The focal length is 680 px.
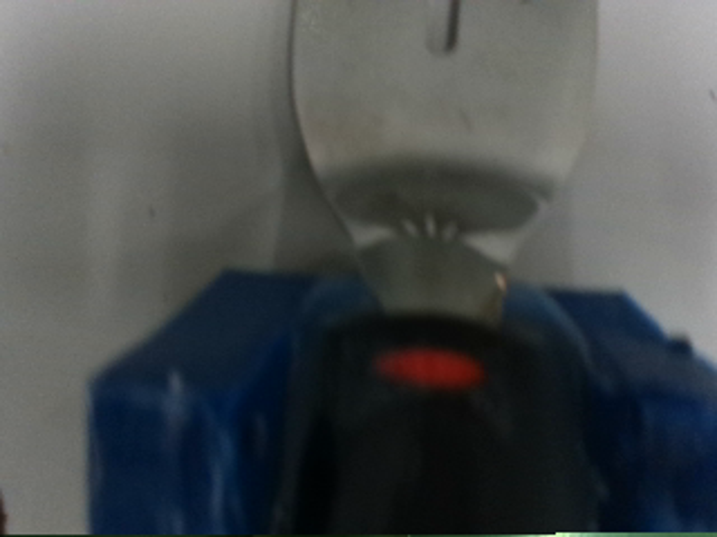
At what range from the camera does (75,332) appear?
9.9 centimetres

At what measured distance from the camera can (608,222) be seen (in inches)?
3.81

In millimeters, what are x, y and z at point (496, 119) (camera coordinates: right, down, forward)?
(16, -19, 87)

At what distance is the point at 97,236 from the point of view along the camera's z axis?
100 mm

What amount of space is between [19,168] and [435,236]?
64 mm

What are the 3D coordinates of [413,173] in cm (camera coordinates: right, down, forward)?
(0.5, -1.2, 8.5)

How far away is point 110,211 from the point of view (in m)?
0.101

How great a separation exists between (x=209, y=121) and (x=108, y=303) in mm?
30

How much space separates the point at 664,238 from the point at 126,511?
0.255 feet

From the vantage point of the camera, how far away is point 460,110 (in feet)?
0.285

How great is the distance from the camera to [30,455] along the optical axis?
98mm

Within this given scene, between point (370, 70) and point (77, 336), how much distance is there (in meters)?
0.056

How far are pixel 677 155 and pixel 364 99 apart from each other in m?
0.046

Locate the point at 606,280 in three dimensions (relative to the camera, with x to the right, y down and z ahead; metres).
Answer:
(0.033, 0.002, 0.096)

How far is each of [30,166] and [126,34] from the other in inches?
0.96

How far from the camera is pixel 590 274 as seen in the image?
0.096 m

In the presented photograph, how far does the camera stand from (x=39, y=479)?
9.7 cm

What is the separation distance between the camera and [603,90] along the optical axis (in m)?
0.099
